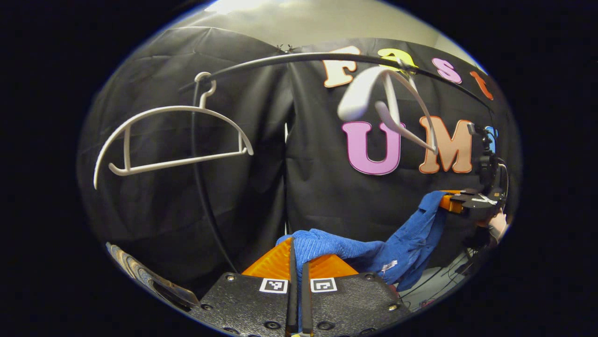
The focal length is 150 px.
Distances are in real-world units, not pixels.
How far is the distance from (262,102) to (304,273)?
854 millimetres

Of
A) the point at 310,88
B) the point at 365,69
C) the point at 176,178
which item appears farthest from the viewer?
the point at 310,88

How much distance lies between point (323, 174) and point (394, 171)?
0.38 metres

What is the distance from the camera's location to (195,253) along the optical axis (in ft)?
1.45

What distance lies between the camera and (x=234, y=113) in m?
0.59

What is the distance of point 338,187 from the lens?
77.8 cm

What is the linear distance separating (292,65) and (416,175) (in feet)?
3.79

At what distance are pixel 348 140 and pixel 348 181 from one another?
0.24 meters

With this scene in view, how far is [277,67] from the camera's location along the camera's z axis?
31.69 inches

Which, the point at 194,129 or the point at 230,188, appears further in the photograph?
the point at 230,188

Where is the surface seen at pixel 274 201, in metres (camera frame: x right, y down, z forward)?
(-0.143, 0.213, 0.871)

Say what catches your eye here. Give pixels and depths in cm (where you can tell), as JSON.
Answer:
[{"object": "blue garment", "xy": [402, 248]}, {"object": "dark curved rail", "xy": [289, 59], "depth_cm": 17.9}]

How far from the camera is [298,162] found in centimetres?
91.2

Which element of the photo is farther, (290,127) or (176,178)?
(290,127)

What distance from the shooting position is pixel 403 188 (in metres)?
0.59

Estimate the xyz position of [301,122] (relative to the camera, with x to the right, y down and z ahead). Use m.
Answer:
(0.015, -0.339, 0.883)

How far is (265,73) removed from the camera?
28.39 inches

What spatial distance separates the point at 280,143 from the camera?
0.88 meters
